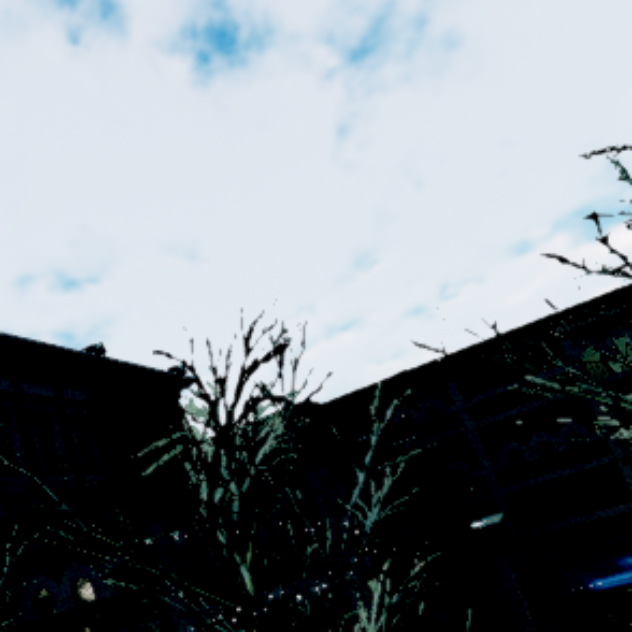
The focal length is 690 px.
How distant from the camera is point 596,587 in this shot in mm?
23025

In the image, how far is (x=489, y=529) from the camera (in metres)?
21.6

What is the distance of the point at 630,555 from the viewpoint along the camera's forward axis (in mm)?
24039

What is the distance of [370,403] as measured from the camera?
91.9ft
